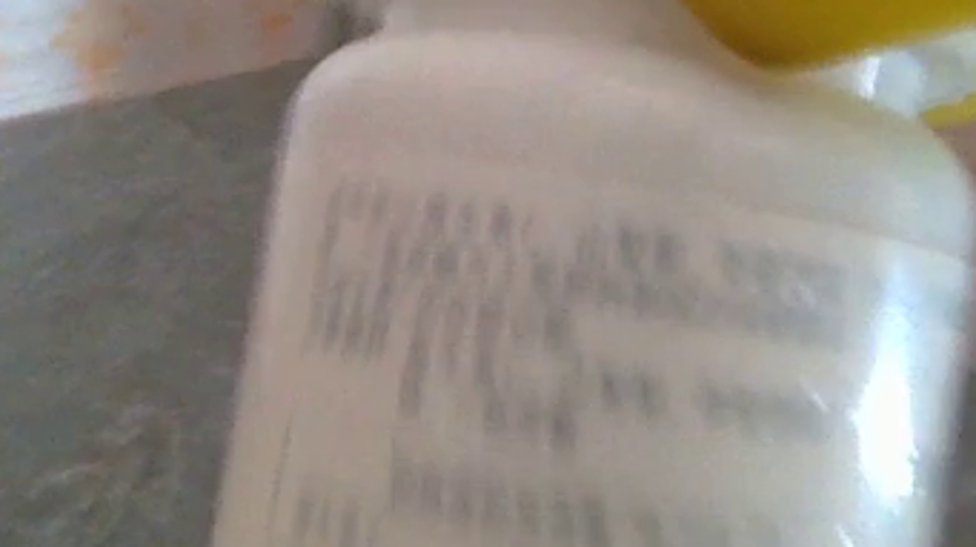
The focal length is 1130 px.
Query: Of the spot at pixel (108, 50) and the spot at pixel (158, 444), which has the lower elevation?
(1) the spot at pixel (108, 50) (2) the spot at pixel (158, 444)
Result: (2)
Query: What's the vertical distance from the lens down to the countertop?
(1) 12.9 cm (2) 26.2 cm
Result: (2)
